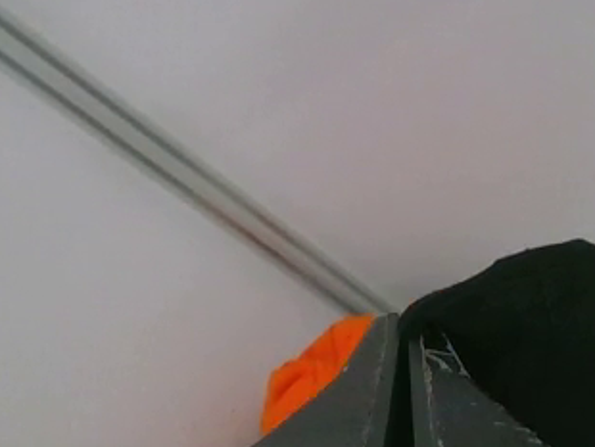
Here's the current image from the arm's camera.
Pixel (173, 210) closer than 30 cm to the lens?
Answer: no
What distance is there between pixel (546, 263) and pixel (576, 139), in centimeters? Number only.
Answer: 49.1
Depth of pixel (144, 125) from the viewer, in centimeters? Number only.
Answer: 66.6
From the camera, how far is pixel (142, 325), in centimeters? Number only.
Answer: 61.2
